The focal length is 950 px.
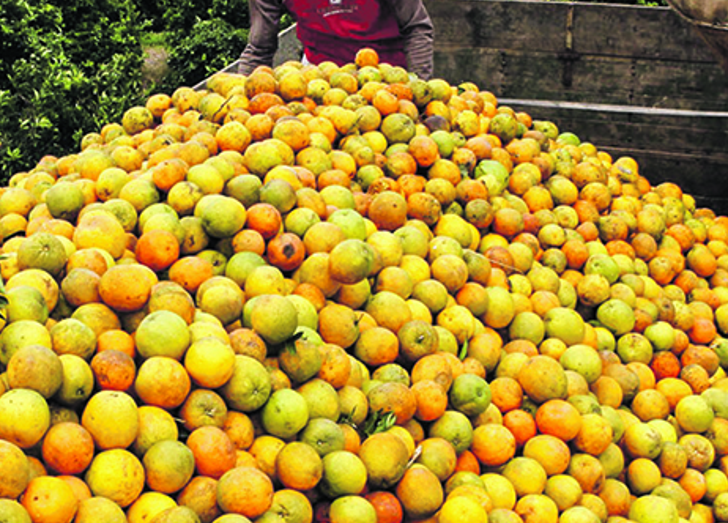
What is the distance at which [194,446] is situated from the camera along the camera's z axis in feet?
8.90

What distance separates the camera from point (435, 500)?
2.99m

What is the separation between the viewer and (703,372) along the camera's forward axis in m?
4.24

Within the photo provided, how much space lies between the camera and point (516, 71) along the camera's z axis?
308 inches

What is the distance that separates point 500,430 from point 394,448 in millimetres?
583

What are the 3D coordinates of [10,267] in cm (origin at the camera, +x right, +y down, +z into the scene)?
(-113, 2, 298)

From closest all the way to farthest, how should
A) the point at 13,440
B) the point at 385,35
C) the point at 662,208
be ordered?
the point at 13,440
the point at 662,208
the point at 385,35

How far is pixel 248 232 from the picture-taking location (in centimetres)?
340

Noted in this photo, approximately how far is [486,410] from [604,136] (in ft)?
11.9

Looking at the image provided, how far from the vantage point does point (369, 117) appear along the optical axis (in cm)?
439

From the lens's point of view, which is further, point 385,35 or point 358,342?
point 385,35

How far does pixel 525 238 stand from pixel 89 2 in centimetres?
1055

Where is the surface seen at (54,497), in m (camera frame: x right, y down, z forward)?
(-0.80, 0.61, 2.41)

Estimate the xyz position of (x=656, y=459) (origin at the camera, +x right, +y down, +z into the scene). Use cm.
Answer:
(114, 77, 381)

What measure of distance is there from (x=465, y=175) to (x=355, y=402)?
1.70m

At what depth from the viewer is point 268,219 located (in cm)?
344

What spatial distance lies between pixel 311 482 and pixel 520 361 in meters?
1.18

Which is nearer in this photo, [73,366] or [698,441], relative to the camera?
[73,366]

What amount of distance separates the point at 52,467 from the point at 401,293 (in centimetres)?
147

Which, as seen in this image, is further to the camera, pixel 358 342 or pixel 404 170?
pixel 404 170

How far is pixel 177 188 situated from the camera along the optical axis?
3.44 m

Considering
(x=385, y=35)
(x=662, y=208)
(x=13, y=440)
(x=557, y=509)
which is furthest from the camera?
(x=385, y=35)

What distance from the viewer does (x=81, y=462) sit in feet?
8.32
